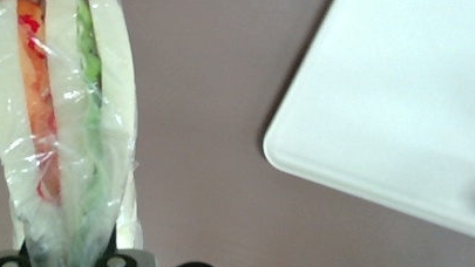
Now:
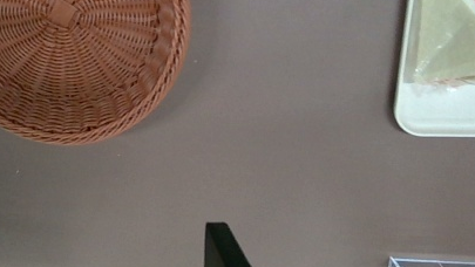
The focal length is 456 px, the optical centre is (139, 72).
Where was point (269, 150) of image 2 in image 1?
hidden
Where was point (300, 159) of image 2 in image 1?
[154, 154]
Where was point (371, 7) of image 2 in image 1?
[281, 20]
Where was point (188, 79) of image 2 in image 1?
hidden
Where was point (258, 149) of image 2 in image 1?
hidden
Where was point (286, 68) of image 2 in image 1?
[171, 54]
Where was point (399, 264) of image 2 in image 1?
out of view
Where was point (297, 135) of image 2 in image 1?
[158, 128]
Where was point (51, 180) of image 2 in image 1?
out of view
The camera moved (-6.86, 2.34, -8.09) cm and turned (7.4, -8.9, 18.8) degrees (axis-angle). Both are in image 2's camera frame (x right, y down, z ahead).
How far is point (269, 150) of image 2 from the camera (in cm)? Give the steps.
Same point in image 1: hidden, so can't triangulate
Estimated depth ≈ 56.5 cm
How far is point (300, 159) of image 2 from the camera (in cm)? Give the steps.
Same point in image 1: (154, 154)
Lens distortion: small
With the camera's turn undone = (154, 154) rotated by (-7.4, 8.9, -18.8) degrees = (264, 196)
Parallax in y = 196 - 159 = 37 px
Pixels from centre = 196 - 72 = 124 px
Depth = (focal length * move down - pixels from centre * move ahead) / parallax = (456 * 2.34 - 124 * (-8.09)) / 37 = (1067.04 - (-1003.16)) / 37 = 2070.2 / 37 = 56.0 cm
